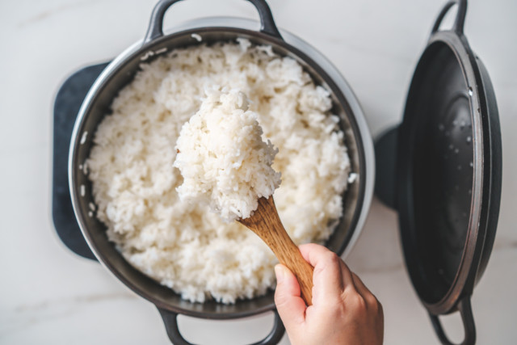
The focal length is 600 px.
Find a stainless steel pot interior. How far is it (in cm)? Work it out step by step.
Location: (102, 107)
Edge pixels: (76, 209), (355, 119)
Size in the image = √((355 − 76)² + (209 − 119)²) = 293 px
Physical size ≈ 25.3 cm
Depth = focal length × physical size / size in the image = 600 × 25.3 / 293 = 51.8 cm
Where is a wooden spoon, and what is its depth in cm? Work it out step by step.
Location: (281, 244)
Edge pixels: (258, 199), (312, 303)
Size in the image = √((312 − 258)² + (303 − 199)²) = 117 px
Physical size ≈ 9.0 cm
Depth = focal length × physical size / size in the image = 600 × 9.0 / 117 = 46.2 cm
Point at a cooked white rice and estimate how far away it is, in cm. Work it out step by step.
Location: (155, 178)
Edge pixels: (121, 250), (313, 83)
Size in the image = √((313 − 121)² + (250 − 83)²) = 254 px
Physical size ≈ 23.0 cm
Depth = focal length × physical size / size in the image = 600 × 23.0 / 254 = 54.3 cm
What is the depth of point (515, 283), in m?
0.638
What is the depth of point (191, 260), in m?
0.538
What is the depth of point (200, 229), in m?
0.559
